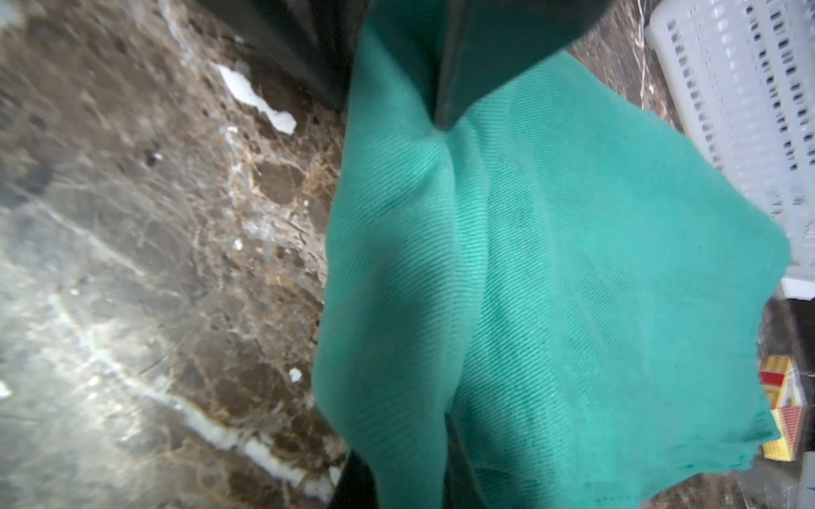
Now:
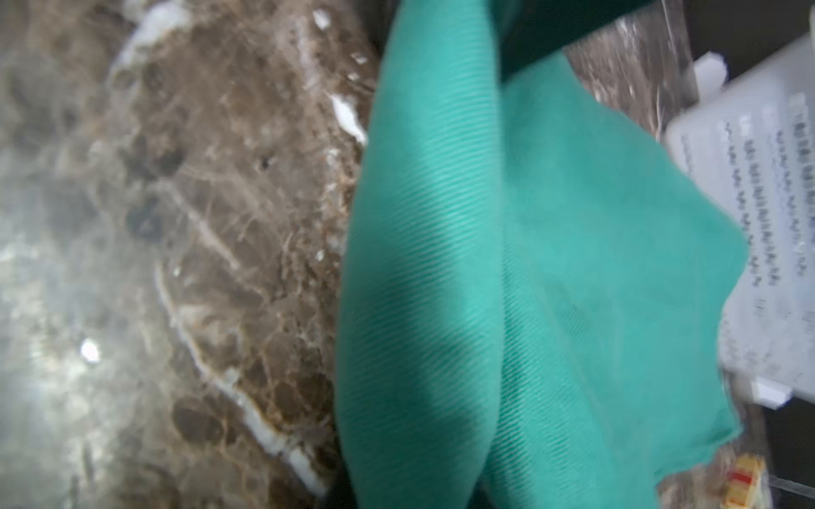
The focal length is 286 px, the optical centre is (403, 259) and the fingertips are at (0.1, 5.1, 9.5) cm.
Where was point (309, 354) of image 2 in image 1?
[246, 347]
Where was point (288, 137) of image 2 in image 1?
[174, 123]
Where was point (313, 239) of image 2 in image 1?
[227, 229]
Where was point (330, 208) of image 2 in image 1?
[240, 191]
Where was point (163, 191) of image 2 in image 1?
[37, 210]
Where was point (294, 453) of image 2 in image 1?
[249, 444]
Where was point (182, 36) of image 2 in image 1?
[16, 31]
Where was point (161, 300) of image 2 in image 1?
[64, 324]
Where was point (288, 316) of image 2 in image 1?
[214, 313]
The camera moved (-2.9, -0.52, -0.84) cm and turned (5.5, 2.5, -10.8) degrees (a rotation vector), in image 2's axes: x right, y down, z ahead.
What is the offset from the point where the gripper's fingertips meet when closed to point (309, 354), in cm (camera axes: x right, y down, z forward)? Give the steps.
Match in image 1: (246, 347)
Lens distortion: small
Without the rotation = (246, 347) rotated by (-5.5, -2.5, 10.8) degrees = (207, 346)
Parallax in x = 207 - 309 = -102 px
Pixels from centre = 207 - 403 = -196 px
Depth = (focal length * move right - pixels from centre * move ahead) / parallax = (286 * (-2.9) - (-196) * (-0.84)) / (-102) = (-829.4 - 164.64) / (-102) = -994.04 / (-102) = 9.7 cm
Right of the camera ~ -3.2 cm
Down from the camera ~ 3.0 cm
Offset = (right, down, depth) - fingertips = (-3.2, 3.0, 9.7) - (0.1, 5.1, 9.5) = (-3.3, -2.1, 0.2) cm
Would closing now pinch that exact spot? maybe
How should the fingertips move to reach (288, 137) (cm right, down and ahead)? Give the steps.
Match in image 1: (174, 123)
Lens distortion: small
Without the rotation = (174, 123) rotated by (-5.5, -2.5, 10.8) degrees = (191, 111)
Parallax in x = 191 - 288 = -97 px
Pixels from centre = 191 - 403 = -212 px
Depth = (focal length * move right - pixels from centre * move ahead) / parallax = (286 * (-2.9) - (-212) * (-0.84)) / (-97) = (-829.4 - 178.08) / (-97) = -1007.48 / (-97) = 10.4 cm
Right of the camera ~ -4.2 cm
Down from the camera ~ -4.2 cm
Offset = (right, down, depth) - fingertips = (-4.2, -4.2, 10.4) - (0.1, 5.1, 9.5) = (-4.3, -9.3, 0.9) cm
Would closing now pinch that exact spot? no
